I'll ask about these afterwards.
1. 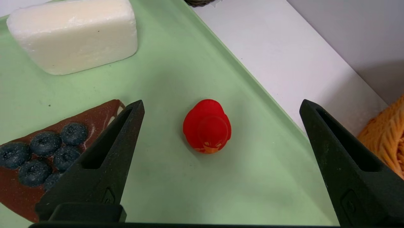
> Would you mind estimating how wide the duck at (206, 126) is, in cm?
4.4
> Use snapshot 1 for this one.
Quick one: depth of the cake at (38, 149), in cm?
12.4
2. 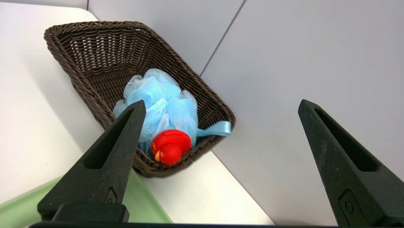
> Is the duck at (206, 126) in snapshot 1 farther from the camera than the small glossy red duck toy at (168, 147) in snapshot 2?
No
